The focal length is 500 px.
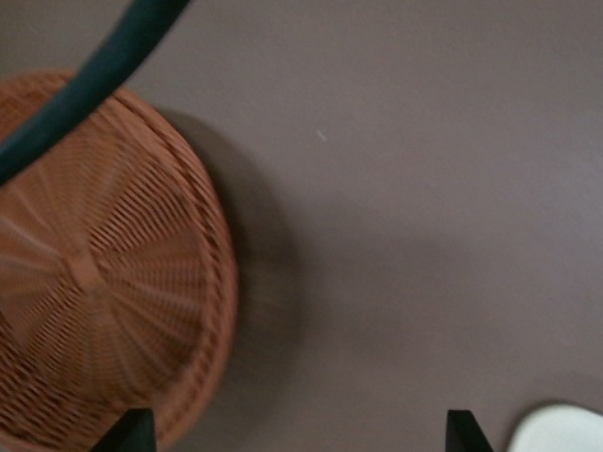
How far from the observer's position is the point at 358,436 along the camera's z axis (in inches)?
13.90

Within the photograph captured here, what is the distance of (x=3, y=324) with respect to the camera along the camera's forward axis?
441 millimetres

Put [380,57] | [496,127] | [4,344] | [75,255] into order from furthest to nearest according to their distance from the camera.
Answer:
[4,344] → [75,255] → [380,57] → [496,127]

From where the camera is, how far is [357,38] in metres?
0.342

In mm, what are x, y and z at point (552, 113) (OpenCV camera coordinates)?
(158, -71, 303)

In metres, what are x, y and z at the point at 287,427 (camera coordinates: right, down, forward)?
(-0.011, 0.154, 0.371)

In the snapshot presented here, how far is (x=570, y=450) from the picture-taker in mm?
301

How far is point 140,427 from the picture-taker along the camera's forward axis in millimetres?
138

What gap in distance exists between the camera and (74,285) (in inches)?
16.18

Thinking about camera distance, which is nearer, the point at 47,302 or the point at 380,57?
the point at 380,57

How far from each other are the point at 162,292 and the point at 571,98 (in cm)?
31.3

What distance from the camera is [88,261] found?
1.328 ft

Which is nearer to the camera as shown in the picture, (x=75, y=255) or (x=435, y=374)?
(x=435, y=374)

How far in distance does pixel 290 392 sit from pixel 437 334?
121 millimetres

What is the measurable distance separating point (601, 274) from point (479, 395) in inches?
4.42

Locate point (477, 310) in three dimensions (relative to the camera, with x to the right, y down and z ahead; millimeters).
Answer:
(119, 57, 322)

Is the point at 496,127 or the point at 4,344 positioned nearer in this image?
the point at 496,127

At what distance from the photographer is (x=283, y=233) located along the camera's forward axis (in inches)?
14.39

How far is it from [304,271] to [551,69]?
0.211 metres

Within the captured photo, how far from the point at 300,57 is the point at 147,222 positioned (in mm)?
166

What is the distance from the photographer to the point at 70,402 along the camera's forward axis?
41.5 centimetres

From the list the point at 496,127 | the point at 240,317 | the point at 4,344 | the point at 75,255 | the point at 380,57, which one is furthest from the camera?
the point at 4,344

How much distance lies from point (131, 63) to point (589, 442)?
0.335 metres
